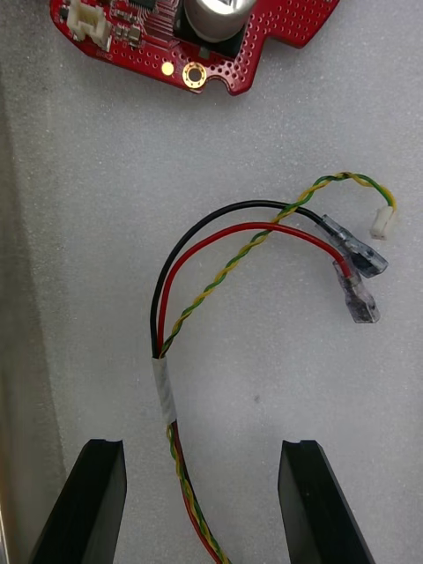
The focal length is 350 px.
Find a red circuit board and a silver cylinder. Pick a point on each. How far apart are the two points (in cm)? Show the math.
Red circuit board: pixel (158, 49), depth ≈ 8.6 cm
Silver cylinder: pixel (207, 20), depth ≈ 7.4 cm
Offset across the image ≈ 1.2 cm
Depth offset = 8.6 − 7.4 = 1.2 cm
Total distance = √(offset across the image² + depth offset²) = √(1.2² + 1.2²) = 1.7 cm
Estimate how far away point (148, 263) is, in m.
0.110
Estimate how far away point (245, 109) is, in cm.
9.6
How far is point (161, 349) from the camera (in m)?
0.117
